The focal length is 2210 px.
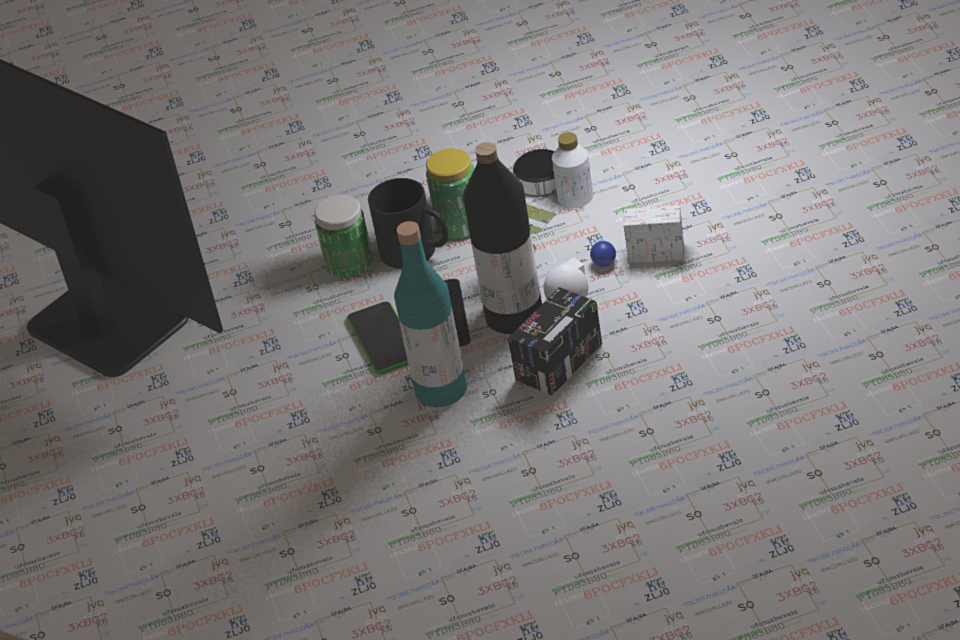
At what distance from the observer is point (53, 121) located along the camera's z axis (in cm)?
312.4

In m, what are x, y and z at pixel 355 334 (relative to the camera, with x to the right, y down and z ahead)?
(-0.186, 0.022, 3.305)

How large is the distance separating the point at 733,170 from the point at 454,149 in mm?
445

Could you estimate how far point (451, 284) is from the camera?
3359 mm

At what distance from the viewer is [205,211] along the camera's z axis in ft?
11.80

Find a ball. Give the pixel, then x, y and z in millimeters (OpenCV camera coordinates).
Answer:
[603,253], at (186, -100, 3325)

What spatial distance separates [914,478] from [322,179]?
1.16m

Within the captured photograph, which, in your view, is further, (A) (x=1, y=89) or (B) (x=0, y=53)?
(B) (x=0, y=53)

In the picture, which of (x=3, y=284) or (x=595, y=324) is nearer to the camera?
(x=595, y=324)

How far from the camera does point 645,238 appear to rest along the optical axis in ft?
10.88

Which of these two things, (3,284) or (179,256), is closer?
(179,256)

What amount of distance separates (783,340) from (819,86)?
24.24 inches

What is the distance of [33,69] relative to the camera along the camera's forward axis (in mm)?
3985

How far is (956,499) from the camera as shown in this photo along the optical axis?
2.90m

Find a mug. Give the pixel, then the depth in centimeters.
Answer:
(398, 209), 344.7 centimeters

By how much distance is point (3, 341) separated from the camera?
11.219 feet

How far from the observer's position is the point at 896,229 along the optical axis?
332.4cm

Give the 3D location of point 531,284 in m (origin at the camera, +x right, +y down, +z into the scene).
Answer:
(0.075, -0.052, 3.227)

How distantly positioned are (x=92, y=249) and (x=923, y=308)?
1.22 metres
